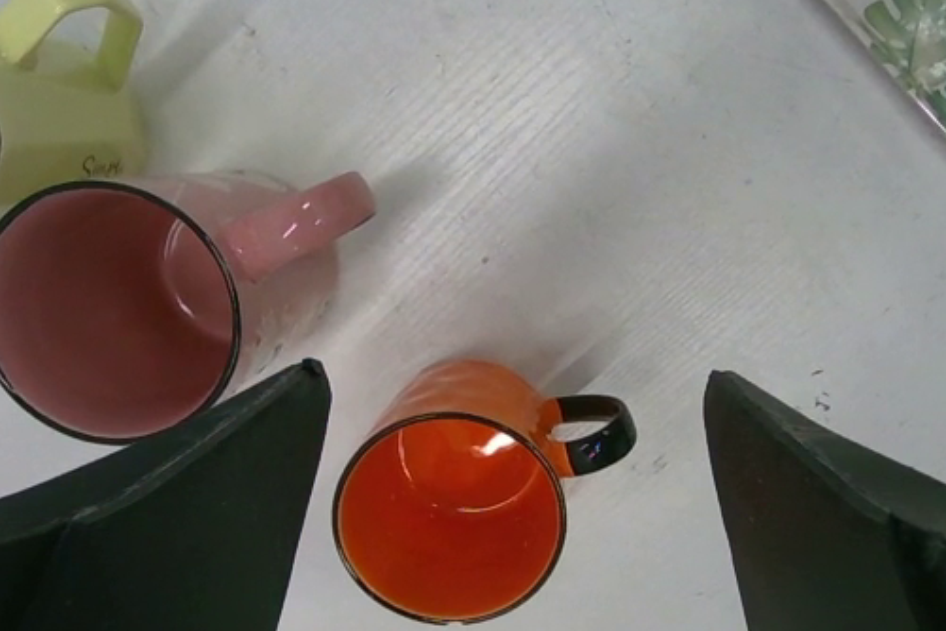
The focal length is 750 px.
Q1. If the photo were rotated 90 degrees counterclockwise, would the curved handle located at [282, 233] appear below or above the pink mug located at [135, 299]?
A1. above

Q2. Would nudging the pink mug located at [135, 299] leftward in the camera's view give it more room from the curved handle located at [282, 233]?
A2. yes

